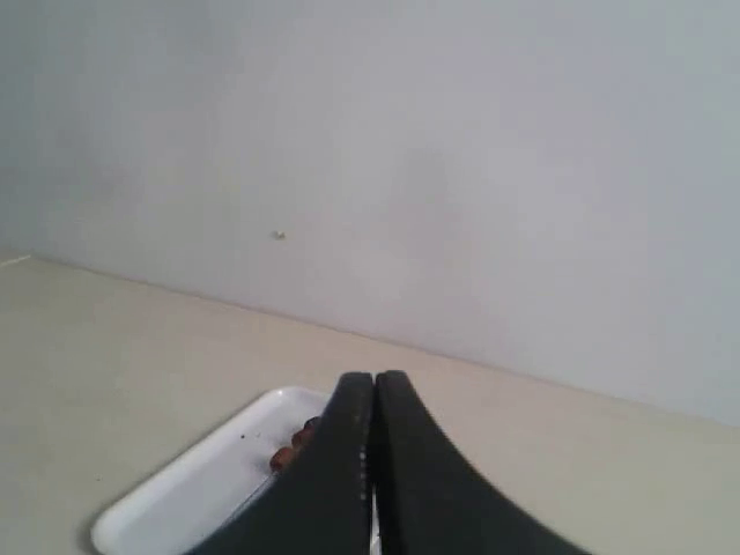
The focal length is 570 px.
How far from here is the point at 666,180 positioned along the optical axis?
57.2 cm

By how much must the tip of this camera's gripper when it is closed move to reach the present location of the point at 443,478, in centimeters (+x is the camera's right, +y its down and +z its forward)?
(0.9, -0.3, -4.2)

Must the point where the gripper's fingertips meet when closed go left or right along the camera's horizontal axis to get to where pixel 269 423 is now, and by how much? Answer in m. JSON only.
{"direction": "left", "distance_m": 0.102}

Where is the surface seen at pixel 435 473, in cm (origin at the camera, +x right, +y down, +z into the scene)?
(0.9, 3.0, 7.9)

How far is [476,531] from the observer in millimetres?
65

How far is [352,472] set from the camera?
3.14 inches

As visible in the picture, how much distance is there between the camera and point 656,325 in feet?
2.049

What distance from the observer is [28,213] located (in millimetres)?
1015

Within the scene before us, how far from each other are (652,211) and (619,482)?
0.268 meters

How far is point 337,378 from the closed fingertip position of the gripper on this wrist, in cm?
57.1

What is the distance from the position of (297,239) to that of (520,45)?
1.241 ft

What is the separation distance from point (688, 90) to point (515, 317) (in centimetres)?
30.1

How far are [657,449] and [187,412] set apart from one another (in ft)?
1.591

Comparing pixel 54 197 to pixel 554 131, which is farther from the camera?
pixel 54 197

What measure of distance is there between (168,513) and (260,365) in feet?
0.807

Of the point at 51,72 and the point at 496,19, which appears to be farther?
the point at 51,72

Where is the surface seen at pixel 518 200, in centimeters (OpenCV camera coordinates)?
(16.9, -6.2, 64.2)

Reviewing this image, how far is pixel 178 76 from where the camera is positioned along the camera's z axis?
78.4cm

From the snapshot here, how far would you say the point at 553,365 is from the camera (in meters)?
0.690

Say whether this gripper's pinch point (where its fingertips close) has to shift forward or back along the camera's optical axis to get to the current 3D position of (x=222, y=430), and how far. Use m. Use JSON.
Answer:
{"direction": "forward", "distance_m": 0.435}

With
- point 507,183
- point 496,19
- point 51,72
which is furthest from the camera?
point 51,72

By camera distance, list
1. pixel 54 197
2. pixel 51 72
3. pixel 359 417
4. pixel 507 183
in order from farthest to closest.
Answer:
pixel 54 197
pixel 51 72
pixel 507 183
pixel 359 417

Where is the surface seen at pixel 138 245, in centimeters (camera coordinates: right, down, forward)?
(-37.3, -1.6, 92.7)

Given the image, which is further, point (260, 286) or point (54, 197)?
point (54, 197)

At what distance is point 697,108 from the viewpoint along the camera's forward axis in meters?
0.541

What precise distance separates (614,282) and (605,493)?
22.1cm

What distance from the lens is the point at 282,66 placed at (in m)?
0.712
